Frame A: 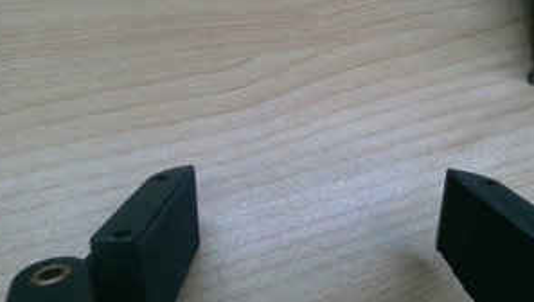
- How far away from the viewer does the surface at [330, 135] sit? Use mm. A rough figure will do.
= 132
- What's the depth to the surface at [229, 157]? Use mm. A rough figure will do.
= 125
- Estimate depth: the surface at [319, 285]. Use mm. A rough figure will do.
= 105
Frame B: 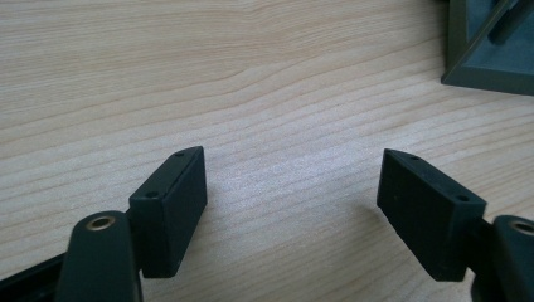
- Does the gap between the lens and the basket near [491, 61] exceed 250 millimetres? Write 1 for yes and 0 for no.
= 0
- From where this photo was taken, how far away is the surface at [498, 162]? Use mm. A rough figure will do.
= 125
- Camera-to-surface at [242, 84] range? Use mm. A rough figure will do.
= 140
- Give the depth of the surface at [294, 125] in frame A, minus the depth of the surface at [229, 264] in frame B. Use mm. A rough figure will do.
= 34
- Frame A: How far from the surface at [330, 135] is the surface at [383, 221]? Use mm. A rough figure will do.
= 34
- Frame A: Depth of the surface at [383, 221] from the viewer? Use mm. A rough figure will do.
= 116
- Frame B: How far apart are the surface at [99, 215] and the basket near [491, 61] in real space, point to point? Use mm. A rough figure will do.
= 180
